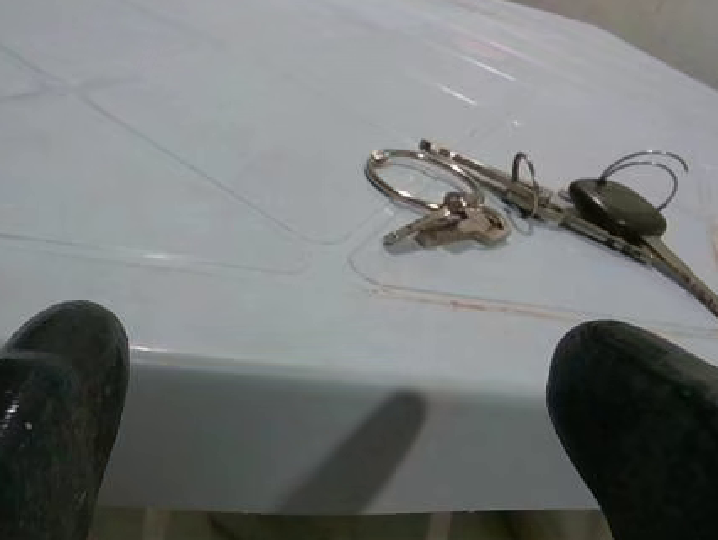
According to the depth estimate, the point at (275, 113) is 25.9 cm from the camera.
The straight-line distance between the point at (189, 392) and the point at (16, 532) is 6.7 cm.
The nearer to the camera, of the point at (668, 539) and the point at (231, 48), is the point at (668, 539).
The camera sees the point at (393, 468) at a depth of 15.3 cm.
